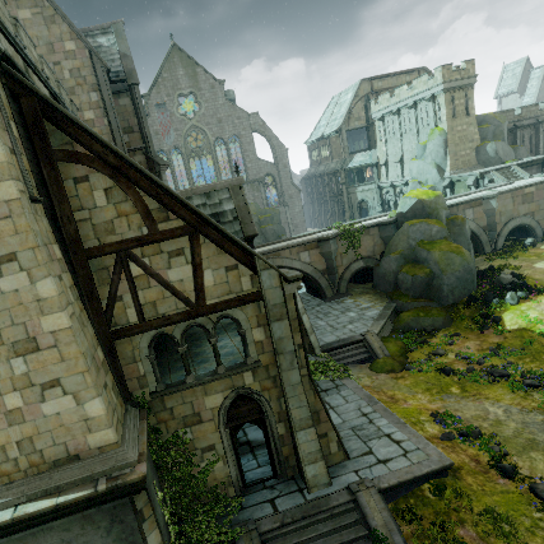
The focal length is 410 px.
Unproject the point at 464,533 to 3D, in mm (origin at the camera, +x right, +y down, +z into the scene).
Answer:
(5434, 7479, 11730)

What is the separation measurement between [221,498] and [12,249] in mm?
9893

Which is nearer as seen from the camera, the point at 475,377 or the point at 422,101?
the point at 475,377

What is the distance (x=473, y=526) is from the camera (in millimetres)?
11893

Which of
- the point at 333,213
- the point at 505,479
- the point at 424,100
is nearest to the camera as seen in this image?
the point at 505,479

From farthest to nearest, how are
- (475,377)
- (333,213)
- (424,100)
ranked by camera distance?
(333,213) → (424,100) → (475,377)

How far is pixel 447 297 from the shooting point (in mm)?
27309

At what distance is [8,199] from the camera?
810cm

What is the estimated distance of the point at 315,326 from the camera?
89.8ft

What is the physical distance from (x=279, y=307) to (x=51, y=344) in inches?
251

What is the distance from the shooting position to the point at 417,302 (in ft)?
91.2

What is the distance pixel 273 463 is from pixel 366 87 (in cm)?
5950

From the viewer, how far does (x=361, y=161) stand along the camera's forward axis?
60.2 meters

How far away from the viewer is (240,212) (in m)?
22.6

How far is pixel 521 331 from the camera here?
2270cm

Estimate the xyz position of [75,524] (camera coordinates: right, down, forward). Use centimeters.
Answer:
(-450, 578, 860)

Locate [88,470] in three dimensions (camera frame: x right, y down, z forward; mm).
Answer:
(-4186, 4530, 8647)

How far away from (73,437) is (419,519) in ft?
33.6

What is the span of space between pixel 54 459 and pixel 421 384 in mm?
16753

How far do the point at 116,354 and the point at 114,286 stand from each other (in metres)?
1.97

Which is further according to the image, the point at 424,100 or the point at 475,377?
the point at 424,100

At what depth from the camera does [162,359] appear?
15.3m

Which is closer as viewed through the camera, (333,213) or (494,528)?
(494,528)
